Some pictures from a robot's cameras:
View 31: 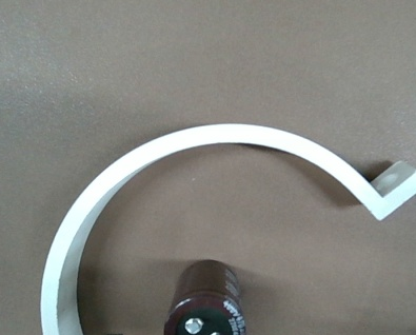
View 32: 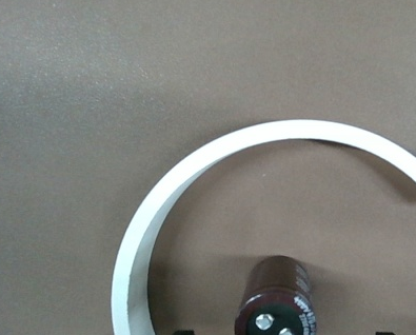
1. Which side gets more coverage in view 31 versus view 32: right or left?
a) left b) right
b) right
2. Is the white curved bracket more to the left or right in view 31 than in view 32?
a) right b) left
b) left
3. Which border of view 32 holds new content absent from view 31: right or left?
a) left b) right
a) left
